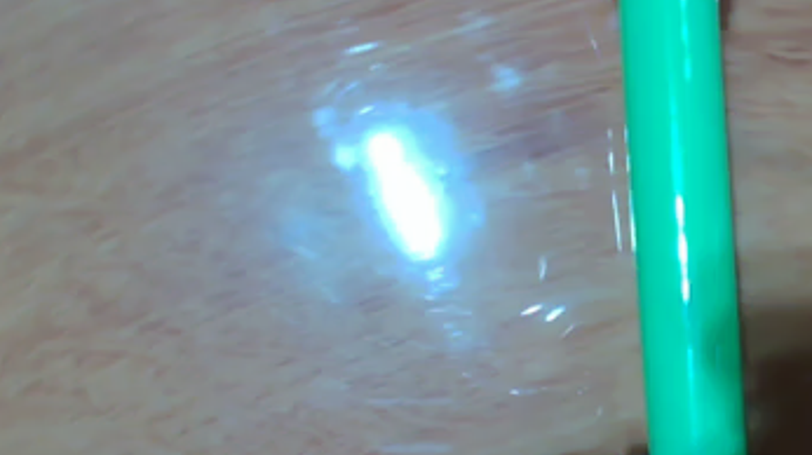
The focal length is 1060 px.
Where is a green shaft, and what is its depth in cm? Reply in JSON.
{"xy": [667, 1], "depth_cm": 18.2}
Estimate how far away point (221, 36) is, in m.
0.246
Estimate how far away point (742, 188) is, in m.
0.242
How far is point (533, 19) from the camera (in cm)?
24.4
